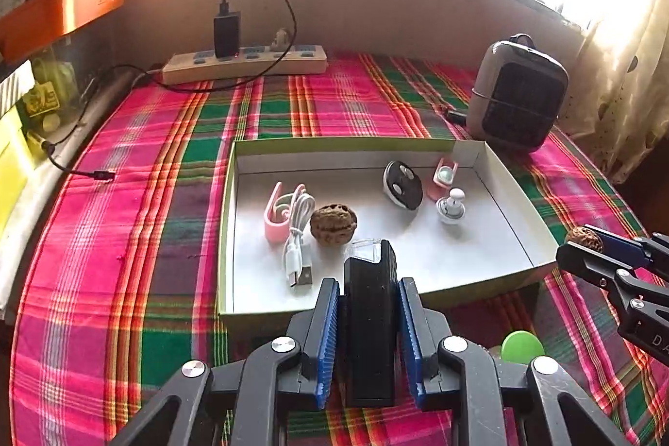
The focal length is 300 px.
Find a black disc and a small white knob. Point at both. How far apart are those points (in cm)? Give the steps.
Black disc: pixel (402, 186), depth ~ 24.3 cm
Small white knob: pixel (452, 207), depth ~ 23.7 cm
Gap in the image plane ~ 4.4 cm
Depth gap = 24.3 - 23.7 = 0.6 cm
Straight-line distance = sqrt(gap in the image plane**2 + depth gap**2) = sqrt(4.4**2 + 0.6**2) = 4.4 cm
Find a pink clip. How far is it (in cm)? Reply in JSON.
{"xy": [276, 212], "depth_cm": 21.0}
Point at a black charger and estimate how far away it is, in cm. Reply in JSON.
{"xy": [227, 35], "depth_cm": 35.3}
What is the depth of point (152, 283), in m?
0.17
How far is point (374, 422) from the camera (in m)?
0.14
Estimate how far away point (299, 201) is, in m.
0.20
